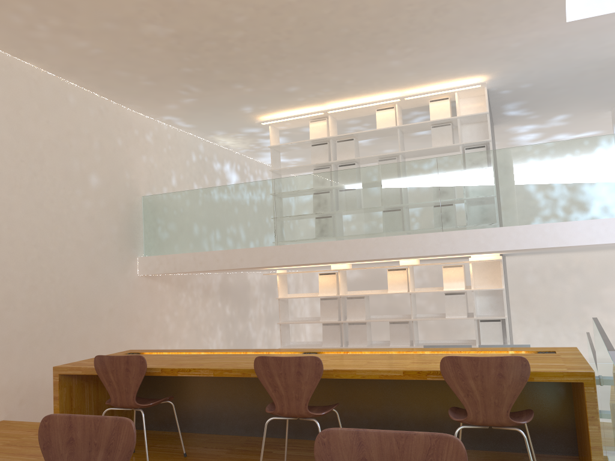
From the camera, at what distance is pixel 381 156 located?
6.72 meters

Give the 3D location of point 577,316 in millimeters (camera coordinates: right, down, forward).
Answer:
(4815, 1526, 9499)

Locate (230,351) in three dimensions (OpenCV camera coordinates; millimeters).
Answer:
(-545, 855, 3764)

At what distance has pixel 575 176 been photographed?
16.1 feet

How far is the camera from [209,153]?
833cm

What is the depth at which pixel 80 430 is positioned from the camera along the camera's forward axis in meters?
1.71

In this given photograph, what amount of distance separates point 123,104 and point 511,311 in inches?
298

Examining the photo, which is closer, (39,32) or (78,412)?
(78,412)

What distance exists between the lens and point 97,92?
6.05m

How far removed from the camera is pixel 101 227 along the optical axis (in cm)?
600

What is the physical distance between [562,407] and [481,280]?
3518 millimetres

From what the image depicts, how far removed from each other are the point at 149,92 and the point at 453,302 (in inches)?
171

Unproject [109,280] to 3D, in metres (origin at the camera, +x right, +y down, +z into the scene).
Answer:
(-2.25, 0.56, 6.04)

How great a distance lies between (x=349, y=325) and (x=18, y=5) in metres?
4.89

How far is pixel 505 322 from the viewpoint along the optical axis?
635cm

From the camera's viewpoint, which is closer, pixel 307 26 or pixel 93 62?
pixel 307 26

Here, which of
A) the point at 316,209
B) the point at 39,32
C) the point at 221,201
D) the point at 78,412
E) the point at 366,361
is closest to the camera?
the point at 366,361

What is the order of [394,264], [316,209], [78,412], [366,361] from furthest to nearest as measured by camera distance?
1. [394,264]
2. [316,209]
3. [78,412]
4. [366,361]

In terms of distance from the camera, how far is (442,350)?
10.6ft

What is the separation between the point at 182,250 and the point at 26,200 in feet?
6.09

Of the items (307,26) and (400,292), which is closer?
(307,26)

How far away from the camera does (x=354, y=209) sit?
18.6 ft

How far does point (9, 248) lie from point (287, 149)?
148 inches
